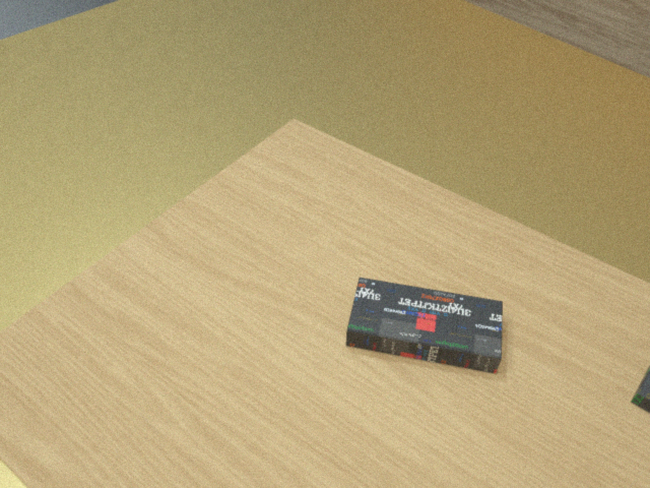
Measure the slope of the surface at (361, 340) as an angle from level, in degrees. about 90°
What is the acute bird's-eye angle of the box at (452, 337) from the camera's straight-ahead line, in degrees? about 78°
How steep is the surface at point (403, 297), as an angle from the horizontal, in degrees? about 0°
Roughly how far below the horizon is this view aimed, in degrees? about 47°
